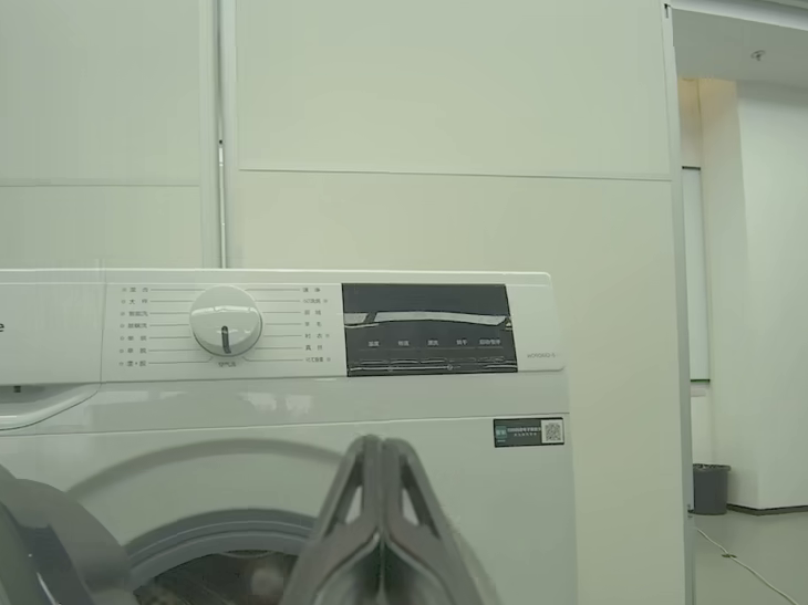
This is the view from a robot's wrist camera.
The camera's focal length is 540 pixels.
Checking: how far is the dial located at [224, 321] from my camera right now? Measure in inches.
15.3 inches.

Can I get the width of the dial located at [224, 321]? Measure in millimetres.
50 millimetres.

